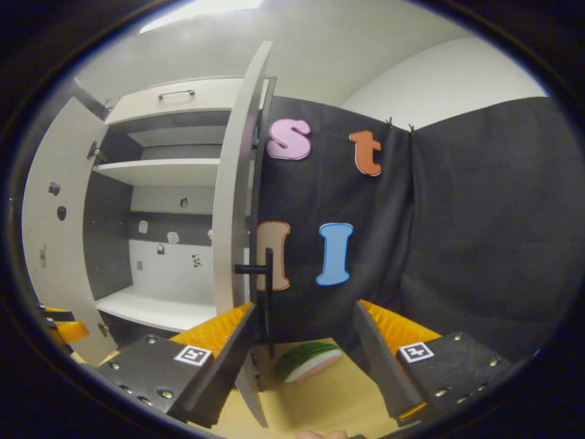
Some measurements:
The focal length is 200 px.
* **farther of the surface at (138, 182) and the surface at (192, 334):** The surface at (138, 182)
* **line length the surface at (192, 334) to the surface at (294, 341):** 881 mm
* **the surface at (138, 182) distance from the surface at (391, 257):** 1066 mm
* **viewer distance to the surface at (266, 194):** 737 mm
